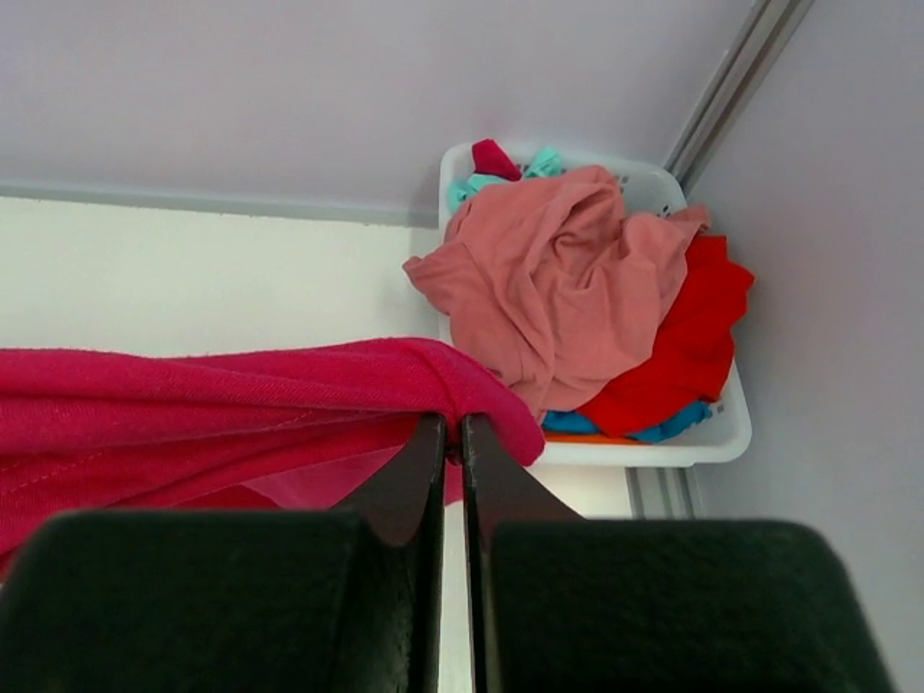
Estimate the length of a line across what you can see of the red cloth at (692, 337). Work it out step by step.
True size ≈ 17.5 cm
Edges: (627, 434), (741, 267)
Size in pixels = √((741 − 627)² + (434 − 267)²) = 202 px
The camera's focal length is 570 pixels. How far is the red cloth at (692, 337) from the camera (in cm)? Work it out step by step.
Distance = focal length × true size / size in pixels = 570 × 17.5 / 202 = 49.4 cm
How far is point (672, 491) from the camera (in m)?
0.557
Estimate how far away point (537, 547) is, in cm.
3.2
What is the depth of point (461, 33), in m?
0.502
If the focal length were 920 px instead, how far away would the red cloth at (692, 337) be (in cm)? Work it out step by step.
Distance = focal length × true size / size in pixels = 920 × 17.5 / 202 = 79.7 cm
